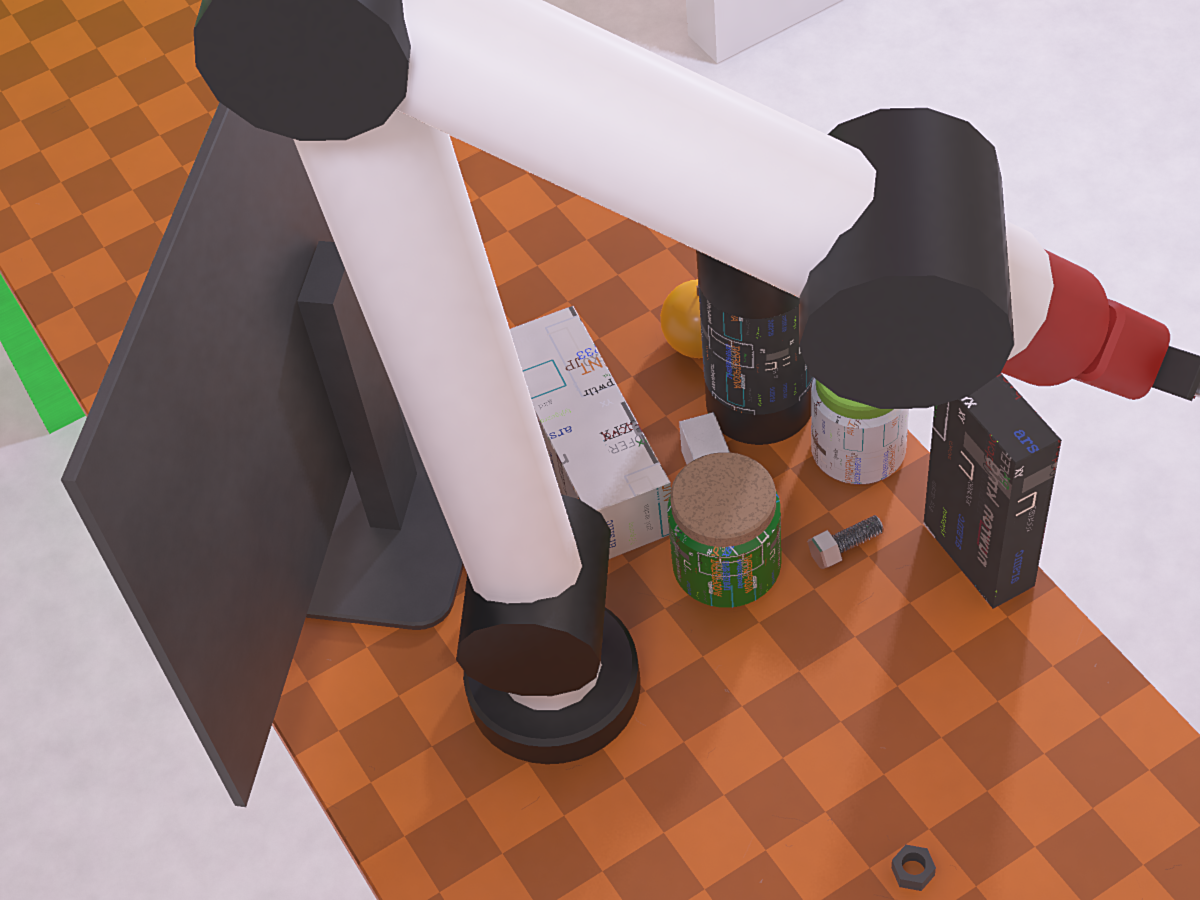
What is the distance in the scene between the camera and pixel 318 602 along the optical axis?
1455 mm

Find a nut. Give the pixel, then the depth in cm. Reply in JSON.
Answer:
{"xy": [916, 856], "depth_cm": 129.4}

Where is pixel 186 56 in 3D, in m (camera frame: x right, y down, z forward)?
(-0.403, -0.384, 1.858)

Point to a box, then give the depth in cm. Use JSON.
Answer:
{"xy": [592, 430], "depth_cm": 145.7}

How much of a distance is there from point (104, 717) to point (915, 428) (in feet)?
3.776

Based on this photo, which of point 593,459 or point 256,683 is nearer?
point 256,683

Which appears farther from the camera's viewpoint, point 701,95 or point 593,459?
point 593,459

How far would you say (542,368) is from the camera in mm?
1497

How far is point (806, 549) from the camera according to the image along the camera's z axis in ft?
4.783

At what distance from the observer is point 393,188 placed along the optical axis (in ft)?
3.078

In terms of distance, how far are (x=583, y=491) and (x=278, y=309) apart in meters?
0.293

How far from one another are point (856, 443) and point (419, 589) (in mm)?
350

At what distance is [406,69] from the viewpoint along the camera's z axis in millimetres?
849

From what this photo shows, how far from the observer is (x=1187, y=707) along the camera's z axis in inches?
92.13

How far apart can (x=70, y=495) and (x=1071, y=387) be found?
190.5cm

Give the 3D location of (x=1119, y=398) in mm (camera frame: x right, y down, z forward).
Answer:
(717, -71, 2628)

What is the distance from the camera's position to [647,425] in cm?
154.2

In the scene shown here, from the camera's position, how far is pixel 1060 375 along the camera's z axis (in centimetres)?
96.7

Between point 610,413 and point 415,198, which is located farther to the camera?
point 610,413
